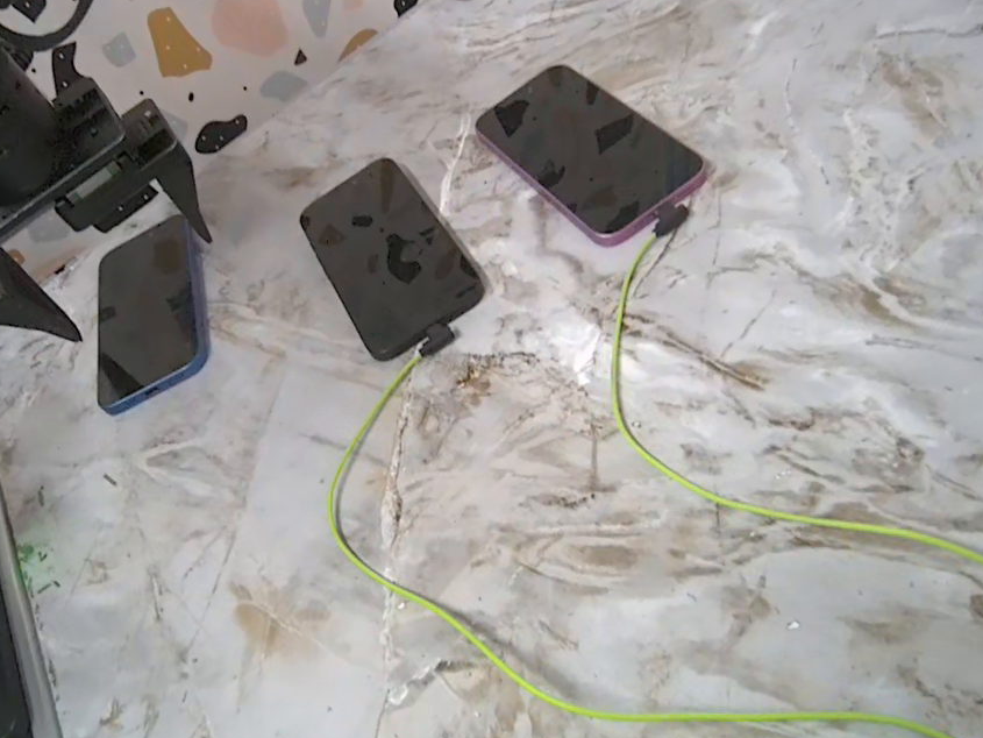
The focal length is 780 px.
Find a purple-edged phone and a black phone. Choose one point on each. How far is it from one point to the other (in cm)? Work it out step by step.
Purple-edged phone: at (596, 156), depth ~ 43.9 cm
Black phone: at (394, 263), depth ~ 44.7 cm
Offset across the image ~ 12.6 cm
Depth offset = 44.7 - 43.9 = 0.8 cm
Distance = sqrt(offset across the image**2 + depth offset**2) = sqrt(12.6**2 + 0.8**2) = 12.6 cm
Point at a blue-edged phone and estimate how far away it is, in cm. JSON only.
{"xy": [154, 345], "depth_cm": 48.0}
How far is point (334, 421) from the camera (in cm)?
40.6
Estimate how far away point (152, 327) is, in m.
0.49
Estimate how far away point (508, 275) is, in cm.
42.4
